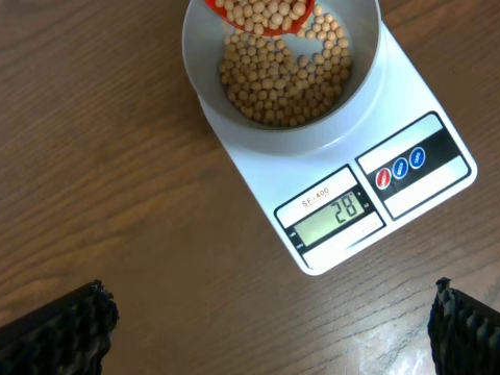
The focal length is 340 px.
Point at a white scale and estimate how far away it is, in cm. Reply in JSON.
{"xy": [340, 193], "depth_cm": 25.5}
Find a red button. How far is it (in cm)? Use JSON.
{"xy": [383, 176], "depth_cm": 25.2}
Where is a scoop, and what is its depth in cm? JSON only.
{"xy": [270, 32], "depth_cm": 18.3}
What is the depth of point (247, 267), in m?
0.283
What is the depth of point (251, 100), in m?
0.234
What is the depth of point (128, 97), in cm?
30.3
